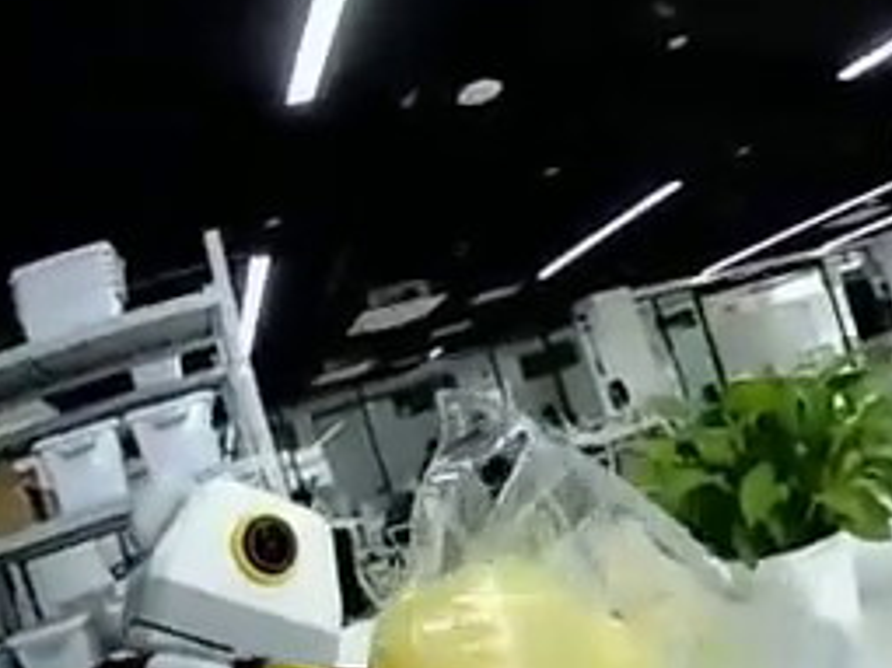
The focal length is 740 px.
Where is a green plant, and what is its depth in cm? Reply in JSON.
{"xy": [788, 463], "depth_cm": 73.2}
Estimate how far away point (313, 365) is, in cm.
530.6
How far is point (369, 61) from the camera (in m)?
2.826
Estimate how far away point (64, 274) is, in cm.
214.8
